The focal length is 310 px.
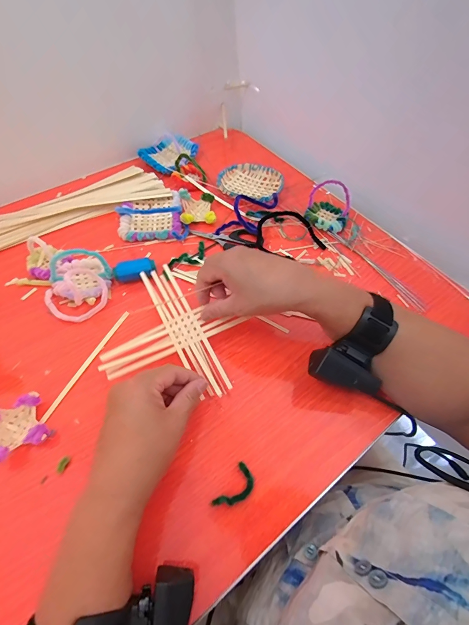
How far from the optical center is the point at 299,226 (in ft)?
1.635

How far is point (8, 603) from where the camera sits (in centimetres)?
25.3

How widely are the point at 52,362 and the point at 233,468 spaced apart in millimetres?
236

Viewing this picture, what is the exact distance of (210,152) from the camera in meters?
0.640

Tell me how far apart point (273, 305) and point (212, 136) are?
18.56 inches

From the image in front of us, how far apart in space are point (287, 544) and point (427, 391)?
0.202 meters

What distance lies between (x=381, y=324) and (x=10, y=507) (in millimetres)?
385

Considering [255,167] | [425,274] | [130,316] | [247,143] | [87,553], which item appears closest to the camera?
[87,553]

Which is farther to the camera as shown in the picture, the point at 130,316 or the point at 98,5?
the point at 98,5

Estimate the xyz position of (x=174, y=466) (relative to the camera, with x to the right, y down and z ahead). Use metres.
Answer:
(-0.059, 0.152, 0.309)

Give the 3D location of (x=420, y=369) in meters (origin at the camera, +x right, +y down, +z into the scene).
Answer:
(0.180, 0.055, 0.305)

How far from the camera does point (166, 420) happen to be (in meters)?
0.262

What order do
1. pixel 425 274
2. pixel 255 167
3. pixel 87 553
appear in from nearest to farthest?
pixel 87 553
pixel 425 274
pixel 255 167

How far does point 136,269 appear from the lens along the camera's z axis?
41.4cm

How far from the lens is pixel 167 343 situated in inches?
13.89

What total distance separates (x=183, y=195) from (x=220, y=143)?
0.722 feet

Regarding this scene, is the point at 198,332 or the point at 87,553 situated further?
the point at 198,332

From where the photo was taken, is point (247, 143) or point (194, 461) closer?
point (194, 461)

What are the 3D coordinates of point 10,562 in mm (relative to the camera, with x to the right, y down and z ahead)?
(-190, 213, 267)

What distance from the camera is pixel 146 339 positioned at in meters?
0.353

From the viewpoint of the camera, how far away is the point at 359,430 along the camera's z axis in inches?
13.32

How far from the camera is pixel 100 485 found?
225mm

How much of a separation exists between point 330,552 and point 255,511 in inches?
3.12
